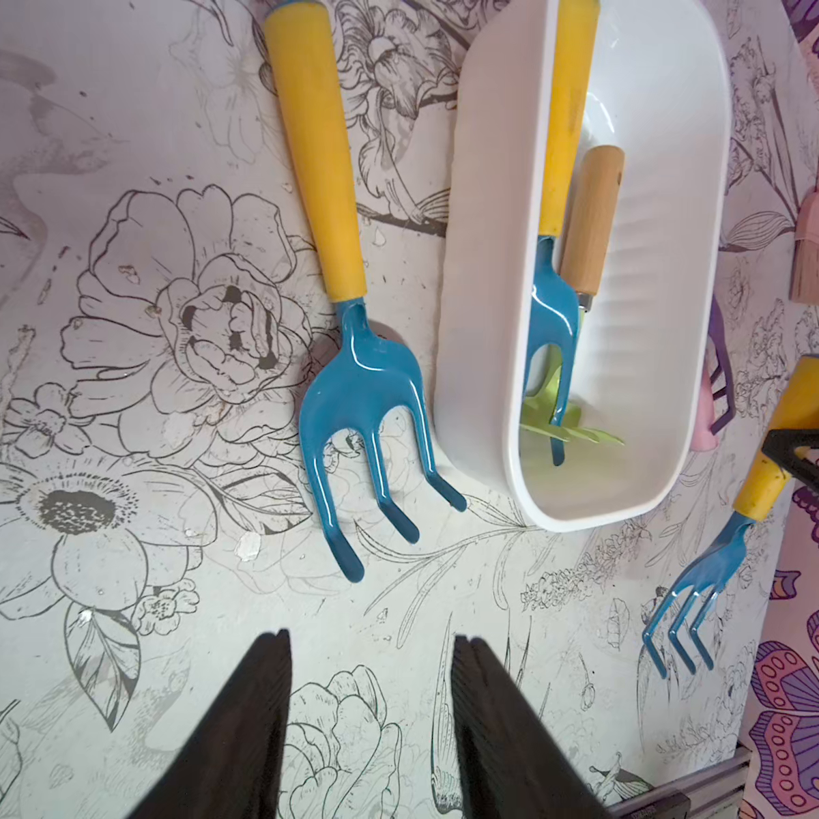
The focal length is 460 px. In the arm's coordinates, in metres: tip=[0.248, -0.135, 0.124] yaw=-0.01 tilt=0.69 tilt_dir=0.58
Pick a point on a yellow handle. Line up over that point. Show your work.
Yellow handle: pixel (297, 32)
Going straight down, the gripper lands at: (216, 507)
Offset right in the image ≈ 0.028 m
Offset up in the image ≈ 0.168 m
Image right, in the arm's axes = (cos(yaw), sin(yaw)) = (cos(-0.01), sin(-0.01)) = (1.000, -0.010)
Image up, in the arm's axes = (-sin(yaw), cos(yaw)) = (0.010, 1.000)
Move = offset right * image right + offset up * image up = 0.028 * (1.000, -0.010) + 0.168 * (0.010, 1.000) = (0.030, 0.168) m
New position = tip + move = (0.248, -0.135) + (0.030, 0.168) = (0.278, 0.033) m
Distance to move = sqrt(0.030^2 + 0.168^2) = 0.171 m
Already lined up (within 0.02 m)? 0.171 >= 0.02, so no
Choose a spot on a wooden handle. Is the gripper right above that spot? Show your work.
Wooden handle: pixel (598, 183)
Going straight down, the gripper lands at: (216, 507)
Offset right in the image ≈ 0.217 m
Offset up in the image ≈ 0.151 m
Image right, in the arm's axes = (cos(yaw), sin(yaw)) = (cos(-0.01), sin(-0.01)) = (1.000, -0.010)
Image up, in the arm's axes = (-sin(yaw), cos(yaw)) = (0.010, 1.000)
Move = offset right * image right + offset up * image up = 0.217 * (1.000, -0.010) + 0.151 * (0.010, 1.000) = (0.219, 0.149) m
New position = tip + move = (0.248, -0.135) + (0.219, 0.149) = (0.467, 0.014) m
Distance to move = sqrt(0.219^2 + 0.149^2) = 0.265 m
Lined up (within 0.02 m)? 0.265 >= 0.02, so no
